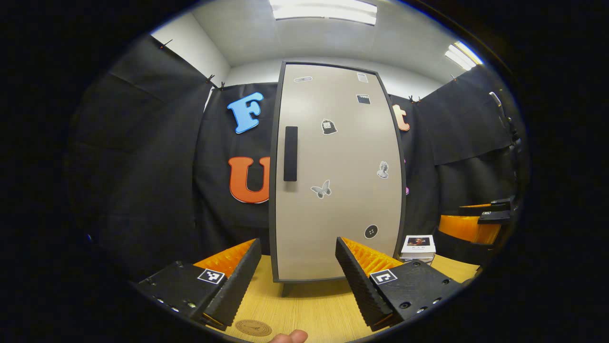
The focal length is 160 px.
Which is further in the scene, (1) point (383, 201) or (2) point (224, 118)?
(2) point (224, 118)

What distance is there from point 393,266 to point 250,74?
1.81 meters

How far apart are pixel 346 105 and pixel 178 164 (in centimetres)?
83.4

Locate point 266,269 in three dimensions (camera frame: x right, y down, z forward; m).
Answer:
(-0.157, 0.466, 0.509)

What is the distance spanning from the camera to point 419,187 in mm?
819

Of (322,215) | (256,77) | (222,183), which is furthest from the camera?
(256,77)

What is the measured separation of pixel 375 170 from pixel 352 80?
354mm

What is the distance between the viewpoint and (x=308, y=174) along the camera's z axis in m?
0.35

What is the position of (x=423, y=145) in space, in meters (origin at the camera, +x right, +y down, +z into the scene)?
(0.894, -0.228, 0.859)

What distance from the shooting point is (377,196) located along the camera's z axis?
13.89 inches

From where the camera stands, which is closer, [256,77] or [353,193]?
[353,193]

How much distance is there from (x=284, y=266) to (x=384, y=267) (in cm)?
31.3

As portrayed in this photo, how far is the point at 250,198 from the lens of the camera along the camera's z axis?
712 mm

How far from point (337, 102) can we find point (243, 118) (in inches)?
25.24

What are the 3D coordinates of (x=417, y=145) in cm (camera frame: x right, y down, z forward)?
(83.6, -22.9, 87.3)

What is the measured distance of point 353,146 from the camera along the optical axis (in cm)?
36.8

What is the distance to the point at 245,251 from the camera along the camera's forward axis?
11.2 cm

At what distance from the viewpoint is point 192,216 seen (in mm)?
669

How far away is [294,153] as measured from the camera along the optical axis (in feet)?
1.12

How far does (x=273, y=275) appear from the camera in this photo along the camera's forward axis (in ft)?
0.99

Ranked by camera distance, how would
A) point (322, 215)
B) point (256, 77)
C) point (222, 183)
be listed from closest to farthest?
1. point (322, 215)
2. point (222, 183)
3. point (256, 77)

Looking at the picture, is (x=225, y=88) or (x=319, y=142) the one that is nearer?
(x=319, y=142)

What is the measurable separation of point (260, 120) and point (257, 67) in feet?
3.56
